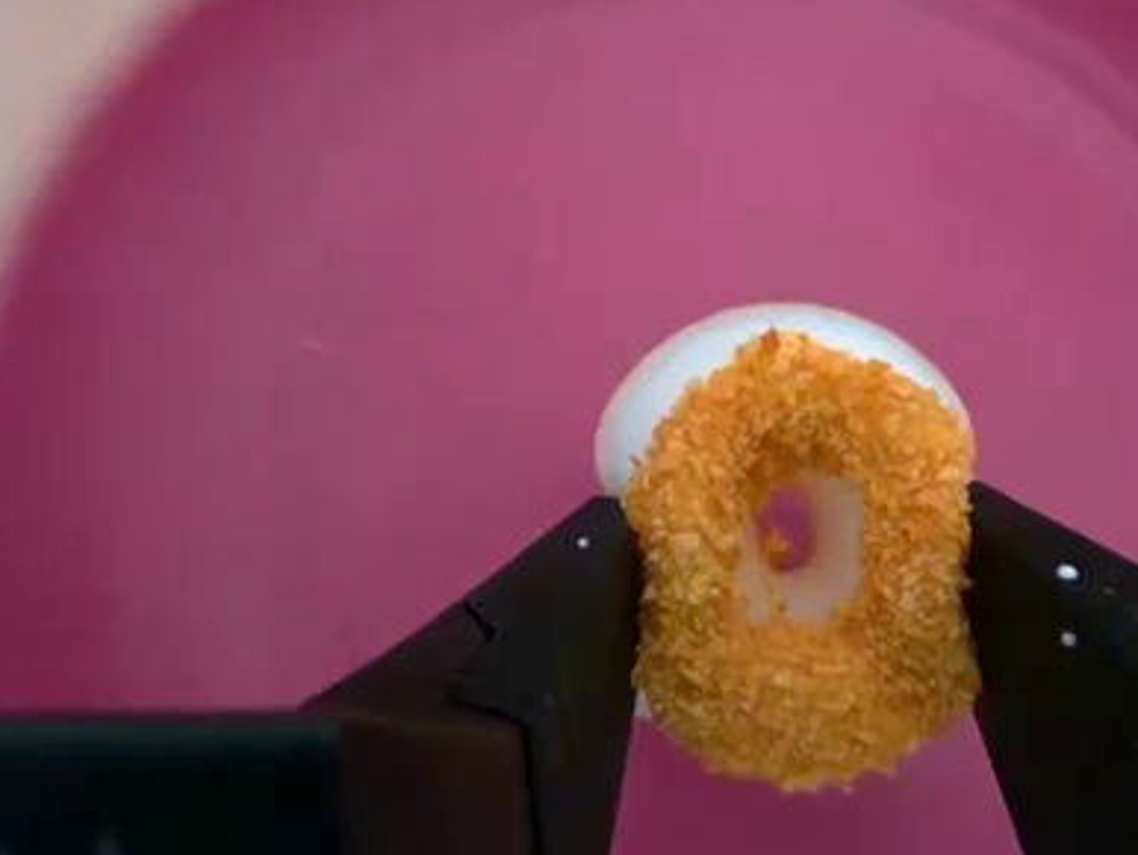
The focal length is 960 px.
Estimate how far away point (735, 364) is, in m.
0.10
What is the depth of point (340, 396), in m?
0.13
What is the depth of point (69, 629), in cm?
11.0
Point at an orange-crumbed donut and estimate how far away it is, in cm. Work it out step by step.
Position in the image: (800, 703)
Endpoints: (794, 334), (805, 788)
Size in pixels = √((805 − 794)² + (788 − 334)²) = 454 px
True size ≈ 4.4 cm
Depth = focal length × true size / size in pixels = 960 × 4.4 / 454 = 9.3 cm
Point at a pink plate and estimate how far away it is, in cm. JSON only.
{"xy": [655, 72], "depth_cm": 15.0}
